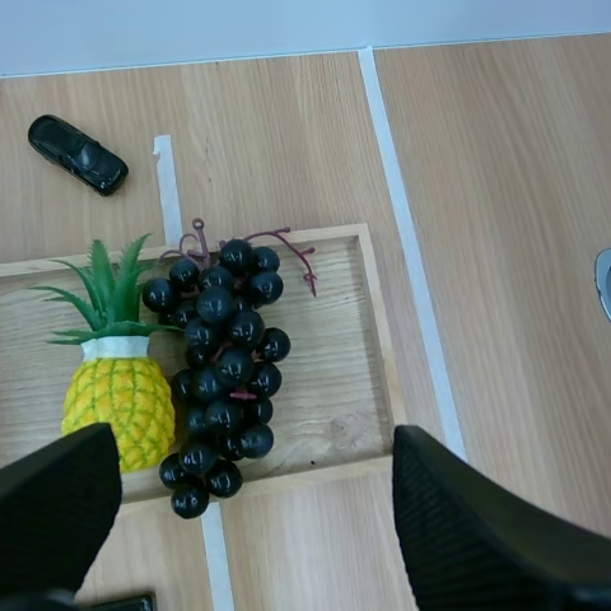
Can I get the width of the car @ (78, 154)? roughly 27 millimetres
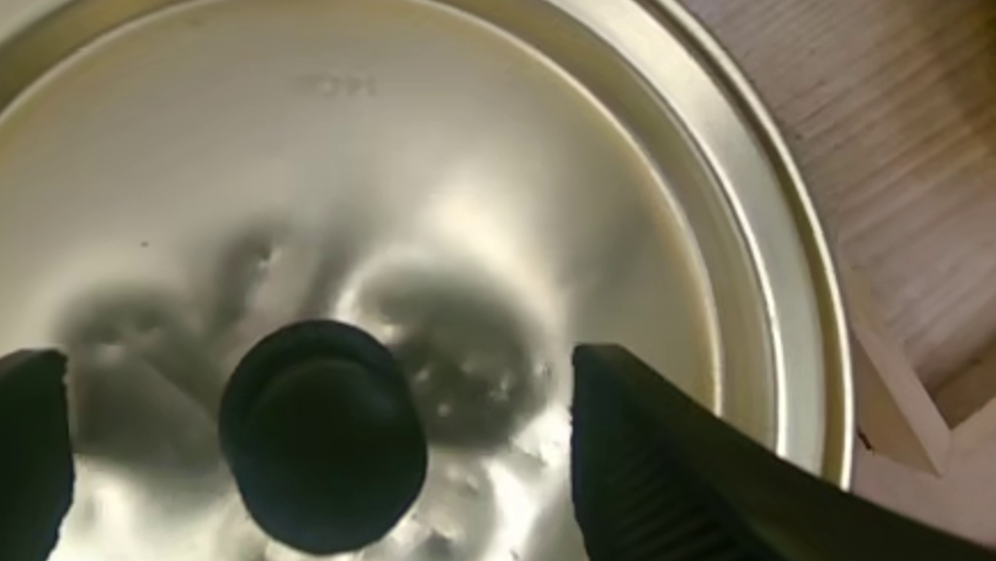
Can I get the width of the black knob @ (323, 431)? roughly 24 millimetres
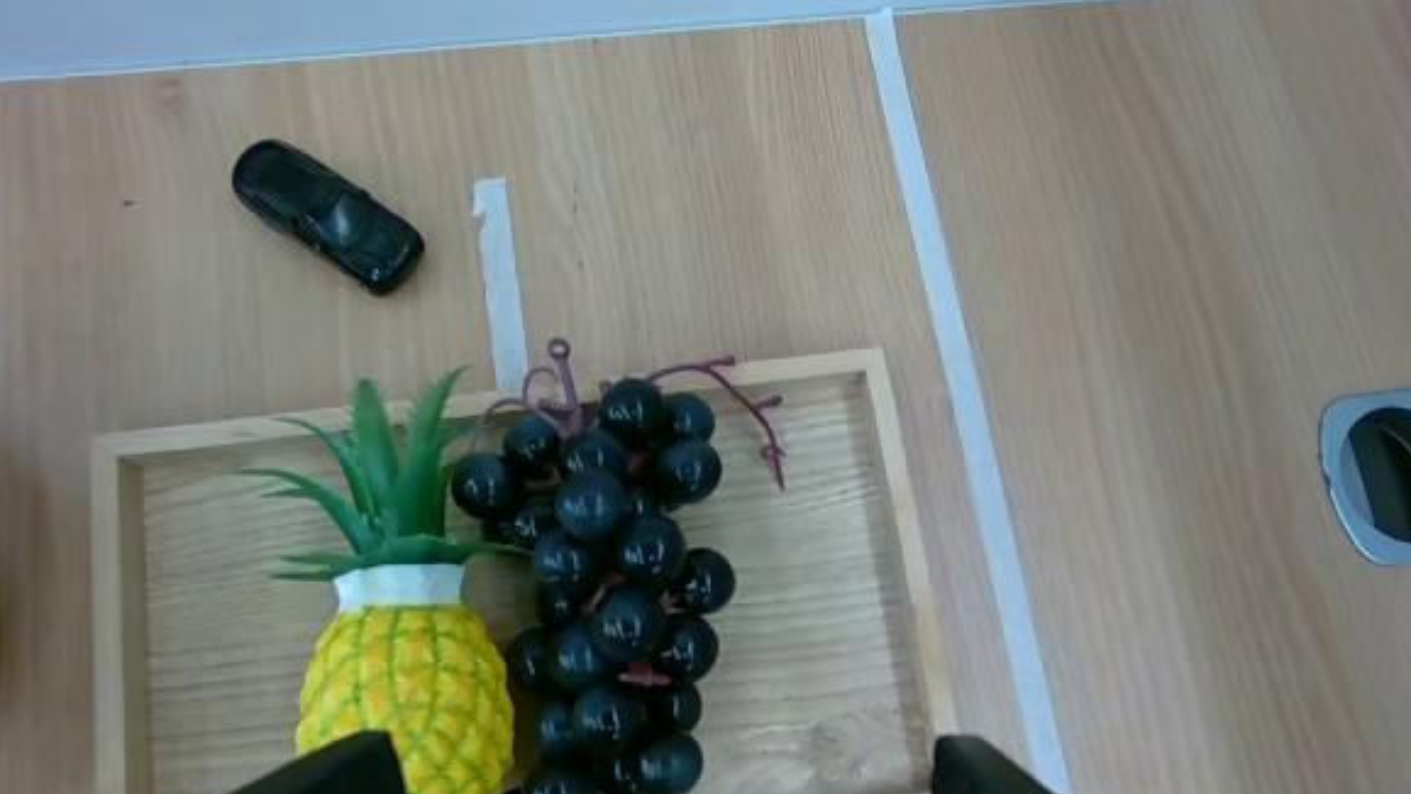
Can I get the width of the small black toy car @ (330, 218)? roughly 26 millimetres
